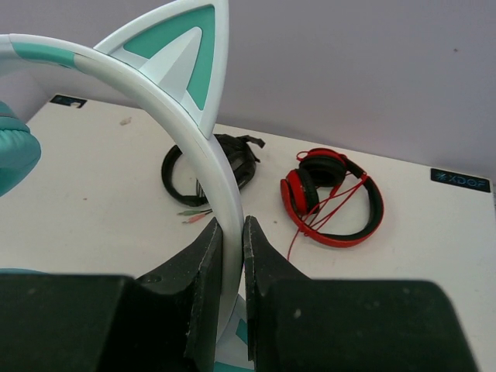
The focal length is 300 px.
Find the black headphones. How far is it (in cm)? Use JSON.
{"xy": [242, 158], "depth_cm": 58.1}
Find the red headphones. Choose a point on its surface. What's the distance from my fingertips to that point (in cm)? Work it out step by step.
Where the fingertips would meet: pixel (235, 224), depth ≈ 14.9 cm
Red headphones: pixel (324, 168), depth ≈ 54.8 cm
Ahead = object depth − fingertip depth = 54.8 − 14.9 = 39.9 cm
Right of the fingertips ≈ 14.4 cm
Down from the fingertips ≈ -5.6 cm
Total distance = √(ahead² + right² + down²) = √(39.9² + 14.4² + (-5.6)²) = 42.8 cm
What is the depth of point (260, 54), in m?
0.553
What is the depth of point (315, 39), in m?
0.496
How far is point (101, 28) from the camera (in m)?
0.621
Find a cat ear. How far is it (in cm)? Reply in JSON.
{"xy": [176, 43], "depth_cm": 11.2}
